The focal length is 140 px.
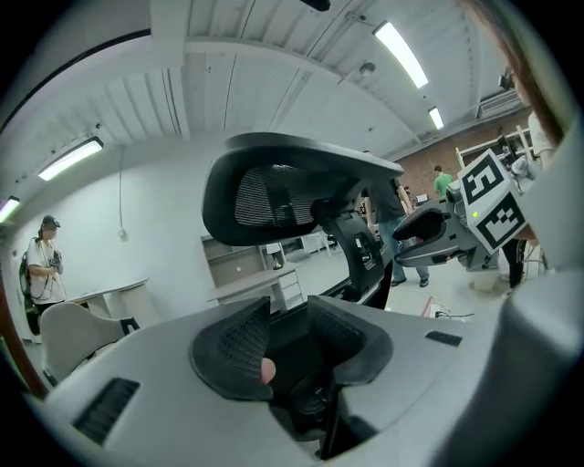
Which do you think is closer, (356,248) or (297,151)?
(297,151)

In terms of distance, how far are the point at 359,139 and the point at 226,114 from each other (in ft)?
10.359

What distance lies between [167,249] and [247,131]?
6.767 ft

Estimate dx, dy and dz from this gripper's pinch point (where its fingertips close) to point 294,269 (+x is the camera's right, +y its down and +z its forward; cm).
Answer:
(1.9, 35.8, 134.8)

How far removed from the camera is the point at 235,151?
0.299 ft

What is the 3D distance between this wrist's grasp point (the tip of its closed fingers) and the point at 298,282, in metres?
1.469

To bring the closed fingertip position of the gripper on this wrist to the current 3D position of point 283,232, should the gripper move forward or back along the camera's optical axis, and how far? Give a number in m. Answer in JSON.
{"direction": "forward", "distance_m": 0.100}

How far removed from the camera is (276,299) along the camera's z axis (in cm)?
160.9

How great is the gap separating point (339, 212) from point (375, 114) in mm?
3461

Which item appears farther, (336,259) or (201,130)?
(336,259)

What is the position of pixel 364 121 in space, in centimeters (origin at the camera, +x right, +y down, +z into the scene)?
(156.7, -237.3, 229.6)

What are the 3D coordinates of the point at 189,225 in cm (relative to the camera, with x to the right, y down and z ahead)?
(-119.1, -6.9, 139.0)

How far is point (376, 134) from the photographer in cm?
283.8

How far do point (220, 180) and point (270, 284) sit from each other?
1340 mm

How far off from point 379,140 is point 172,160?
4.760 m

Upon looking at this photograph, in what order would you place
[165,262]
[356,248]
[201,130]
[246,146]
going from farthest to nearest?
[201,130]
[165,262]
[356,248]
[246,146]

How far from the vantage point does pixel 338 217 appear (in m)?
0.170

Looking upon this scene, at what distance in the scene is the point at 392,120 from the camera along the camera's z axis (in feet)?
7.361

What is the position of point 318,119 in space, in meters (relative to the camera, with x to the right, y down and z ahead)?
(0.480, -2.062, 2.083)

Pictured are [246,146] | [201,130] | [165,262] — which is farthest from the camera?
[201,130]

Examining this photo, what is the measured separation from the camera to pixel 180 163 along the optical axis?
1.387 metres

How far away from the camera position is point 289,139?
8.9 cm

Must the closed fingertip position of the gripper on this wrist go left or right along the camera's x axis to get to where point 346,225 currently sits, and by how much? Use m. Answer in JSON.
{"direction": "right", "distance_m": 0.061}

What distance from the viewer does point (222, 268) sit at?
58.63 inches

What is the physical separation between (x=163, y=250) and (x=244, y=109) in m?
2.099

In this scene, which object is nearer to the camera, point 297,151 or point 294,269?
point 297,151

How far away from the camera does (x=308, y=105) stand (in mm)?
1716
